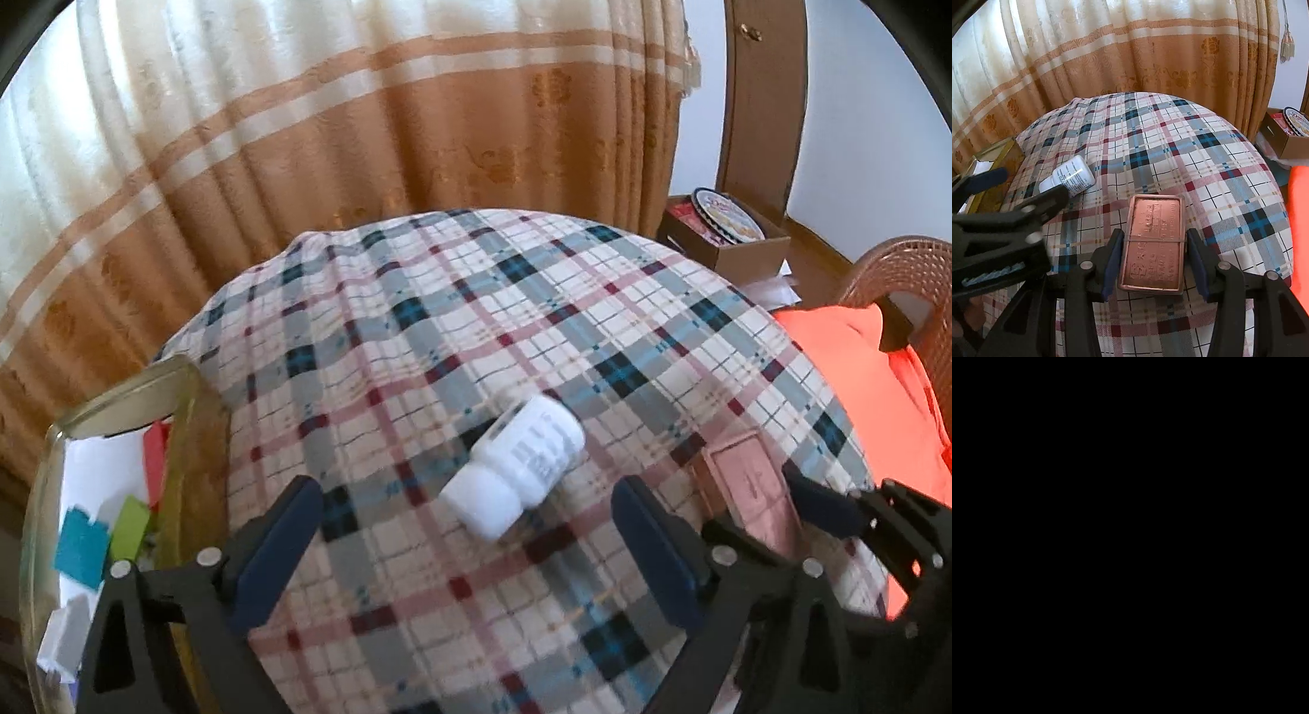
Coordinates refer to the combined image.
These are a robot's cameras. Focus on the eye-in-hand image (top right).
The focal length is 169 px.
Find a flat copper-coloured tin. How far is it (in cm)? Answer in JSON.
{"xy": [1154, 241], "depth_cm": 11.0}
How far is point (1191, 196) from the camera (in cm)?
14.1
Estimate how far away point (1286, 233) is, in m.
0.101
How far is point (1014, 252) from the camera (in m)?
0.049
